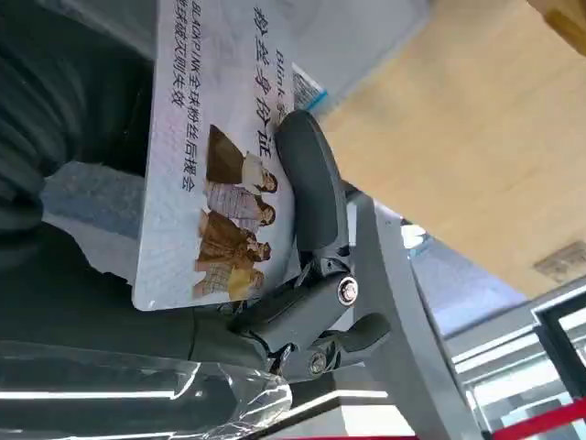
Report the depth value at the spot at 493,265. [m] Close to 0.415m.
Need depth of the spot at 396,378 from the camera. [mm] Close to 1126mm.
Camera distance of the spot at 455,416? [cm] That's 107.3cm.
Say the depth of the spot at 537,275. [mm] Estimated at 456mm.
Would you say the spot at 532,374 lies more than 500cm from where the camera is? no
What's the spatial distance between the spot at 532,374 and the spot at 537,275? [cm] Approximately 315.9cm.
